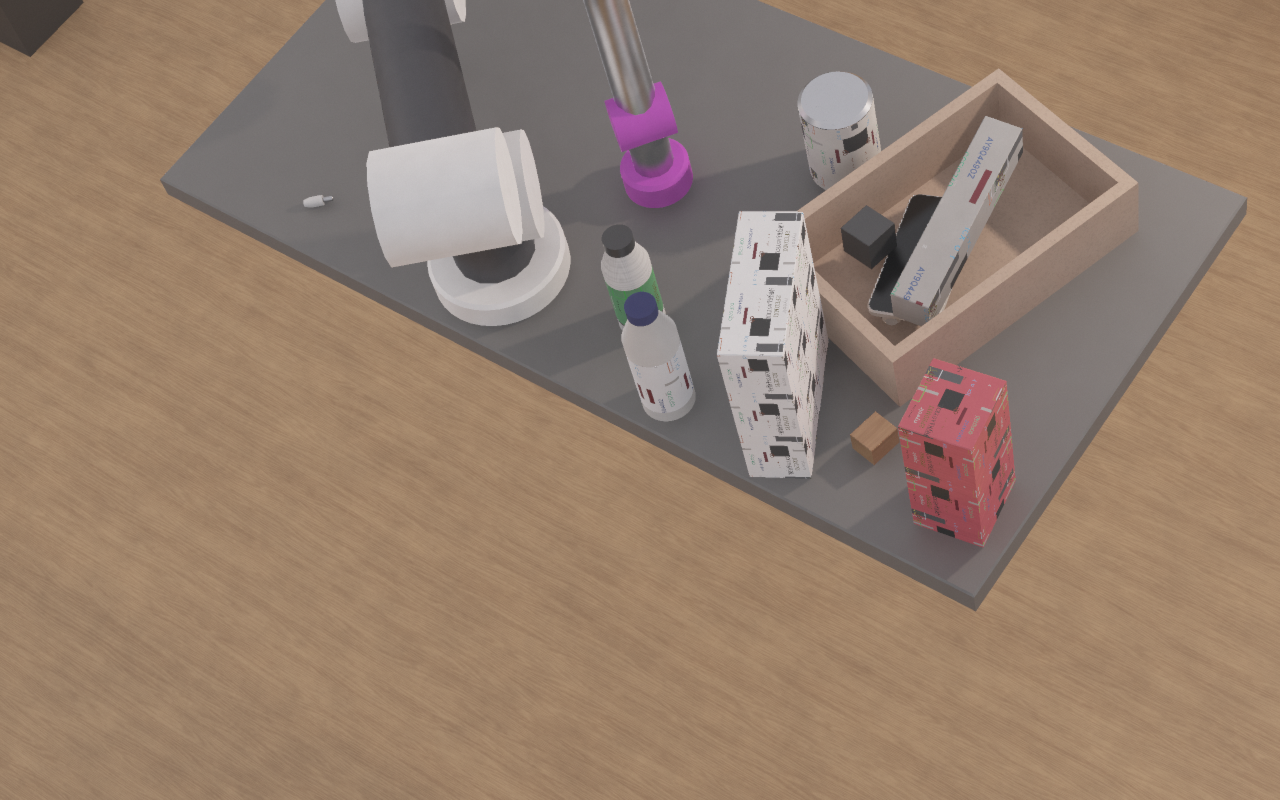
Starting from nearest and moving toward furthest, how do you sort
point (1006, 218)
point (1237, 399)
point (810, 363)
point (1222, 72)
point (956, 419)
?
point (956, 419) < point (810, 363) < point (1006, 218) < point (1237, 399) < point (1222, 72)

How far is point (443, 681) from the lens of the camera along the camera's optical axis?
10.564ft

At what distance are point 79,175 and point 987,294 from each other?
2083 millimetres

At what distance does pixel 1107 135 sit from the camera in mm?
3526

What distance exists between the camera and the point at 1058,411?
2204mm

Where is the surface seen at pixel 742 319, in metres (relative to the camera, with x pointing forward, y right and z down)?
(2.071, 0.090, -0.070)

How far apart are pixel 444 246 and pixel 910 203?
49.6 centimetres

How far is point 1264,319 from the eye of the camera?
330.1 centimetres

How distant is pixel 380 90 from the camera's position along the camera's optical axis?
226.6cm

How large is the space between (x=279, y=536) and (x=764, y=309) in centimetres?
149.1

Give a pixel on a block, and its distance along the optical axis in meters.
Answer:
[874,438], 2.194 meters

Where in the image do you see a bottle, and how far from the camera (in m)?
(656, 359), 2.190 m

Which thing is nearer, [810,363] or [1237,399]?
[810,363]

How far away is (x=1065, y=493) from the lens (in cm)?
320.7

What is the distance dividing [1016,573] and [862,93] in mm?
1034

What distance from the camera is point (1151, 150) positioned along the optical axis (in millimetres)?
3496

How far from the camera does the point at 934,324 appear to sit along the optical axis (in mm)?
2191

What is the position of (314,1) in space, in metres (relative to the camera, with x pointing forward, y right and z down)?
(3.978, -0.547, -0.670)
